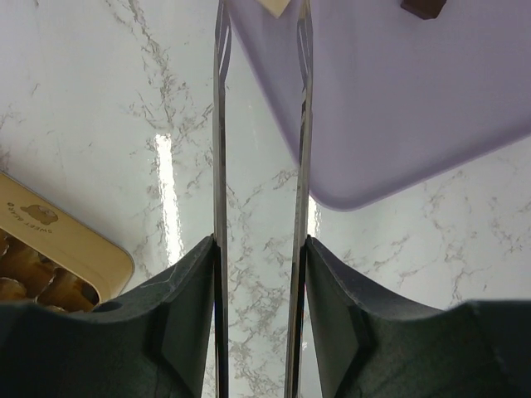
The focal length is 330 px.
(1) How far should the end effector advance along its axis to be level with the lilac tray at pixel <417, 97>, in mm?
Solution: 144 mm.
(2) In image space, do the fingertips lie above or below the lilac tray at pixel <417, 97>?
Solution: Below.
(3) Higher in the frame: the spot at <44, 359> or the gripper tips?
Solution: The gripper tips.
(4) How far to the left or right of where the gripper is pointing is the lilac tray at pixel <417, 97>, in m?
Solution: 0.124 m to the right.
